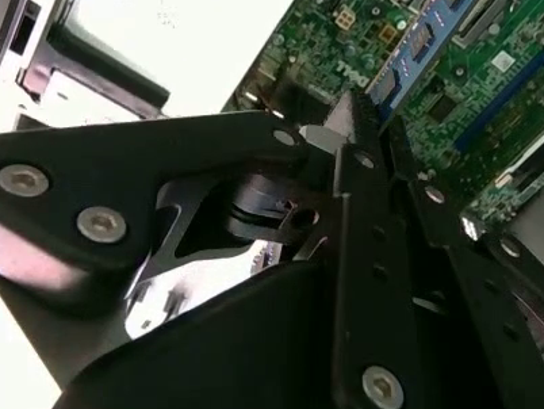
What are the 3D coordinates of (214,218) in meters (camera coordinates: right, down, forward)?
(-0.012, 0.003, 0.112)

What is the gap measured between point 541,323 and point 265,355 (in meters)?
0.063

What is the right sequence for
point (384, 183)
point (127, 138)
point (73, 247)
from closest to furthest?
point (73, 247)
point (127, 138)
point (384, 183)

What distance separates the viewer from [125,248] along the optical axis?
0.254 ft

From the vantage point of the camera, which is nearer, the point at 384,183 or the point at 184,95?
the point at 384,183

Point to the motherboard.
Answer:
(533,48)

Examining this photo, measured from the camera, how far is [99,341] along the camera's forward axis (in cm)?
7.7

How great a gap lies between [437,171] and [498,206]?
66mm

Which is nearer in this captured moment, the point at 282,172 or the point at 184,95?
the point at 282,172

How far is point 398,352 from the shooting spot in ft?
0.240

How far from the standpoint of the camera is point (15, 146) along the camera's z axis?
84mm

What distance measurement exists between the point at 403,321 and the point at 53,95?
21.1 centimetres

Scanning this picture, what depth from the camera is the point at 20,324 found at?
0.244ft

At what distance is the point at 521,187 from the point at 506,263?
0.334 m

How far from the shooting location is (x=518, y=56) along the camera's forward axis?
352 millimetres

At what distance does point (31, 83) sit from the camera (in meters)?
0.242

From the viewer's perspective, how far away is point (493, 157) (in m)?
0.343

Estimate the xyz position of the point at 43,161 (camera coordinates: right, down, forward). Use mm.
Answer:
(-34, -7, 84)
